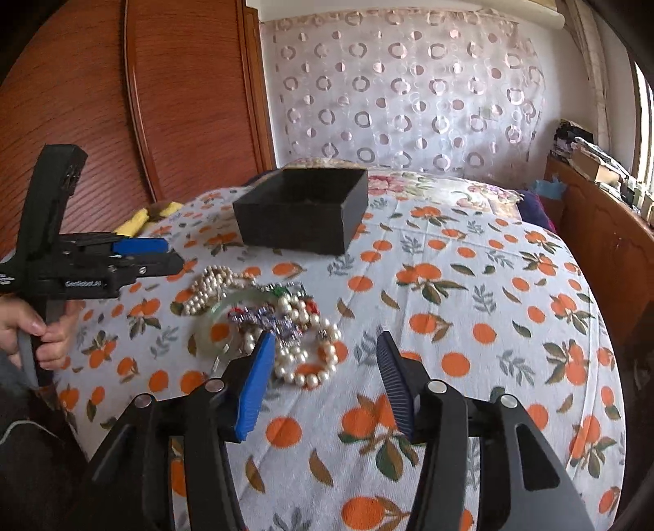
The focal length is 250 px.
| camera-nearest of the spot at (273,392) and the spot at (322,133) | the spot at (273,392) |
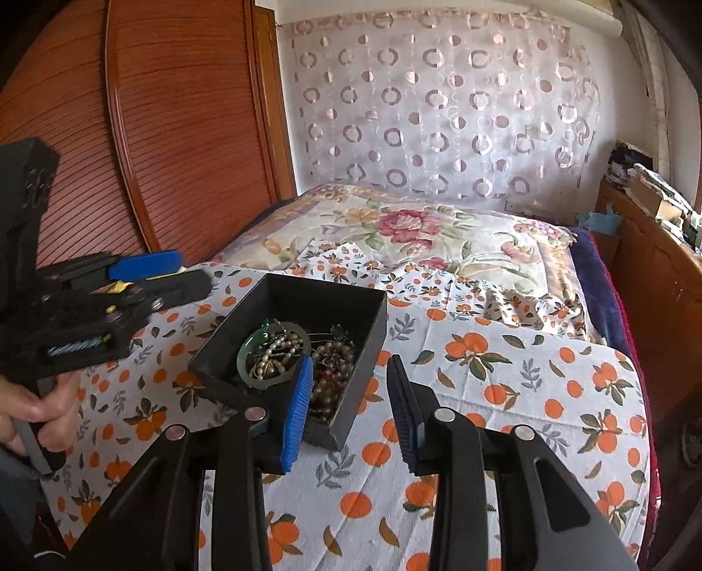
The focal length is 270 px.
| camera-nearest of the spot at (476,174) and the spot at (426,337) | the spot at (426,337) |
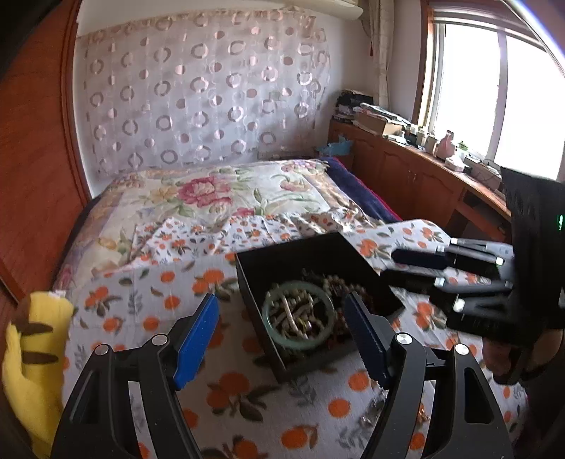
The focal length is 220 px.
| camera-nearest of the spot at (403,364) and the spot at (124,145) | the spot at (403,364) |
